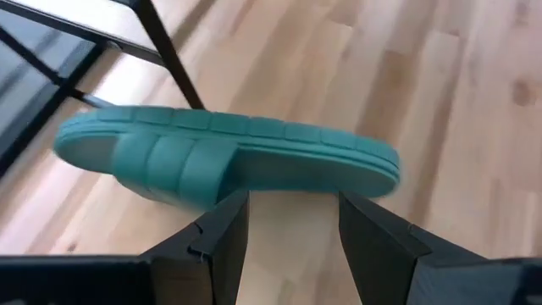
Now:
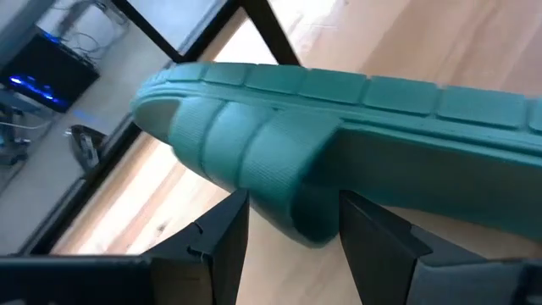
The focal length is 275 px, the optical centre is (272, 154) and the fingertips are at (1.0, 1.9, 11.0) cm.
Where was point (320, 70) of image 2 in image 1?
[219, 113]
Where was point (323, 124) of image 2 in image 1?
[227, 147]
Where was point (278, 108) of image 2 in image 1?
[197, 139]
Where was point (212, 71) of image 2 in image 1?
[142, 113]
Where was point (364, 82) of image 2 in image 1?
[247, 121]
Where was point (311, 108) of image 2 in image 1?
[218, 138]
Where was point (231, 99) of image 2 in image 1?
[163, 134]
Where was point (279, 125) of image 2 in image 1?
[200, 150]
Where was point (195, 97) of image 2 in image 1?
[131, 133]
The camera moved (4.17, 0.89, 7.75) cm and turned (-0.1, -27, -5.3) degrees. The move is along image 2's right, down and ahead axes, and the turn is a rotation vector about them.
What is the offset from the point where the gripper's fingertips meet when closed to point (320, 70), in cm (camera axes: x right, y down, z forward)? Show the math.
Same point in image 1: (219, 113)
Lens distortion: small
With the camera's turn undone = (219, 113) rotated by (0.1, 27, 5.3) degrees = (355, 113)
Shift in y = 113 - 70 = 43 px
Pixels from centre = 113 - 154 = -41 px
Depth = (focal length · move down - pixels from centre · move ahead) / shift = (275 · 0.89 - (-41) · 7.75) / 43 = (244.75 - (-317.75)) / 43 = 562.5 / 43 = 13.1 cm
Right of the camera = (x - centre x) · depth / focal length = (320 - 272) · 13.1 / 275 = 2.3 cm
Down from the camera = (y - centre y) · depth / focal length = (70 - 154) · 13.1 / 275 = -4.0 cm
Offset = (right, down, depth) - fingertips = (2.3, -4.0, 13.1) - (1.0, 1.9, 11.0) = (1.3, -5.9, 2.1) cm
Between the fingers? no
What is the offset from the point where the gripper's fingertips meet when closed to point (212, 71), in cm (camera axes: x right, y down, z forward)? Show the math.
Same point in image 1: (142, 113)
Lens distortion: small
With the camera's turn undone = (142, 113) rotated by (0.1, 27, 5.3) degrees = (284, 111)
Shift in x = 284 - 212 = 72 px
Pixels from centre = 284 - 272 = 12 px
Depth = (focal length · move right - pixels from centre · move ahead) / shift = (275 · 4.17 - 12 · 7.75) / 72 = (1146.75 - 93) / 72 = 1053.75 / 72 = 14.6 cm
Right of the camera = (x - centre x) · depth / focal length = (212 - 272) · 14.6 / 275 = -3.2 cm
Down from the camera = (y - centre y) · depth / focal length = (71 - 154) · 14.6 / 275 = -4.4 cm
Offset = (right, down, depth) - fingertips = (-3.2, -4.4, 14.6) - (1.0, 1.9, 11.0) = (-4.2, -6.3, 3.6) cm
Between the fingers? no
